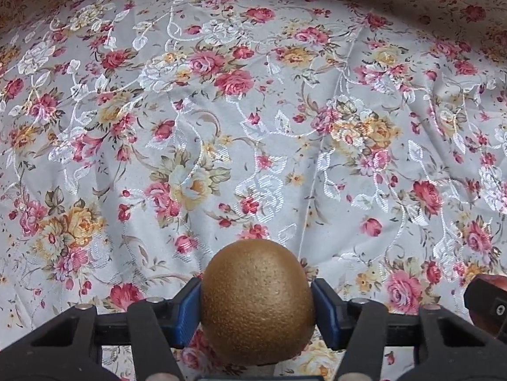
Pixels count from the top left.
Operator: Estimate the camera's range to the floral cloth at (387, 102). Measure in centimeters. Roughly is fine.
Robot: 24
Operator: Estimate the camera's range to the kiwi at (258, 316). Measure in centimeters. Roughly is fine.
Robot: 12
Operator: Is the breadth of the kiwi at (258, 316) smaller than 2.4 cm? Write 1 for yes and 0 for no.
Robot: 0
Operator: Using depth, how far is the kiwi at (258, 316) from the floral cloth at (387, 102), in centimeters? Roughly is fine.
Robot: 20
